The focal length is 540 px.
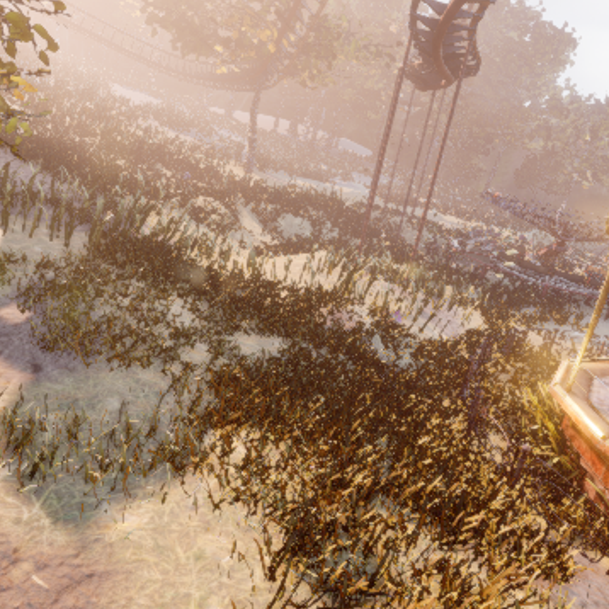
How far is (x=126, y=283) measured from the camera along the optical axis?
39.3 ft

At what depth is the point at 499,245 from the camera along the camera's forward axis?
32497mm

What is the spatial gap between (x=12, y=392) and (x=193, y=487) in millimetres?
2843

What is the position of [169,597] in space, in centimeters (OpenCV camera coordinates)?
(-113, 245, 478)

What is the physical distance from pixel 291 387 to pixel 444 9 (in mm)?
13463

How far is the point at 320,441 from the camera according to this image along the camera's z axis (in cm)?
742

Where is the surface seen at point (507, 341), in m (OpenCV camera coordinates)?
(6.04, 1.04, 16.03)

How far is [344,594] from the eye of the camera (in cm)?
480

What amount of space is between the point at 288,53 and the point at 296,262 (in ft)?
69.8

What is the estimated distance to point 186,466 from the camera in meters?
6.47

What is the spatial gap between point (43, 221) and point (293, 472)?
1081 centimetres

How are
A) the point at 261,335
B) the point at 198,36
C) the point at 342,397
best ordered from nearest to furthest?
the point at 342,397
the point at 261,335
the point at 198,36

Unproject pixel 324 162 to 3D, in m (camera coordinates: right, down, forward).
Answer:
(2.86, -20.11, 75.22)

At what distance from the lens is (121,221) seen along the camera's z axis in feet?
51.1

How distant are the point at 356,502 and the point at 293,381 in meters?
3.73

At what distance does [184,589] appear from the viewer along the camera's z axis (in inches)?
192

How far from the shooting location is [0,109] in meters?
6.30

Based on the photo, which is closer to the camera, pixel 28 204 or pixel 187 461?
pixel 187 461

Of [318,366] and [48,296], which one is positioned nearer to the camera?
[48,296]

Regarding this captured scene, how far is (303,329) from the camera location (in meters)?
12.7

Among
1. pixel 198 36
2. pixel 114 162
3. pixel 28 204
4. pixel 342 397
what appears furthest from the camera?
pixel 198 36

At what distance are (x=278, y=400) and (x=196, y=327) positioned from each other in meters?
3.20

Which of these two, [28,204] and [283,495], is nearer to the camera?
[283,495]
